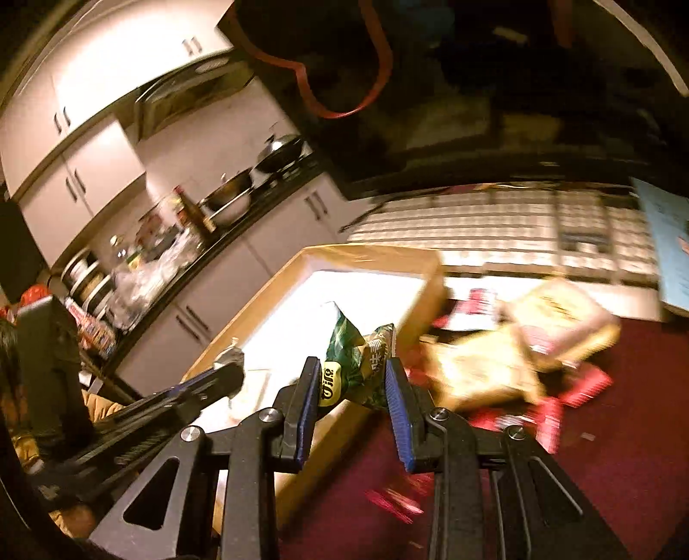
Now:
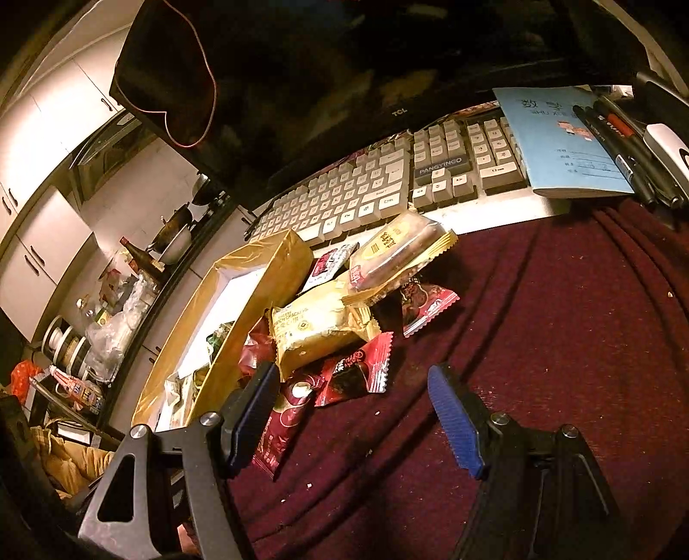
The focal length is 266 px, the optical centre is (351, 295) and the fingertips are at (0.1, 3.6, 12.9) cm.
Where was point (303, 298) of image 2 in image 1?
[473, 342]
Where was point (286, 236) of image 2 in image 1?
[434, 257]
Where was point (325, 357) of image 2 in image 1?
[483, 407]
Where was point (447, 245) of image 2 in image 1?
[618, 336]
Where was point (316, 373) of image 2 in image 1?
[471, 420]
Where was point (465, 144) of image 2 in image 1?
[605, 224]
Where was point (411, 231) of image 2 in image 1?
[589, 312]
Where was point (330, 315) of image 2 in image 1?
[506, 370]
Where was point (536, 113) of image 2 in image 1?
[665, 220]
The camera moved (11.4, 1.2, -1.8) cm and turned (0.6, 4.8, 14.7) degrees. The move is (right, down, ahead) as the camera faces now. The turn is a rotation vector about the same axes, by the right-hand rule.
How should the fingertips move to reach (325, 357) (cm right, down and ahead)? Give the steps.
Same point in image 1: (483, 407)
Lens distortion: too large to triangulate
Estimated depth ≈ 18.8 cm
Right of the camera = (x − centre x) × depth / focal length = (325 − 351) × 18.8 / 266 = -1.8 cm
Down from the camera = (y − centre y) × depth / focal length = (357 − 295) × 18.8 / 266 = 4.4 cm
From the fingertips = (right, down, depth) − fingertips = (-1.8, 4.4, 18.8) − (0.1, 3.6, 12.9) = (-1.9, 0.8, 5.9) cm
Is that point where the fingertips would close? no
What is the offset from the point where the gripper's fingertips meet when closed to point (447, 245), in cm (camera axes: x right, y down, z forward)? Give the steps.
Same point in image 1: (618, 336)
Lens distortion: too large to triangulate
Estimated depth ≈ 14.4 cm
Right of the camera ≈ 5.5 cm
Down from the camera ≈ -2.8 cm
From the fingertips = (right, down, depth) − fingertips = (5.5, -2.8, 14.4) − (0.1, 3.6, 12.9) = (5.4, -6.4, 1.5) cm
Is that point where the fingertips would close? no
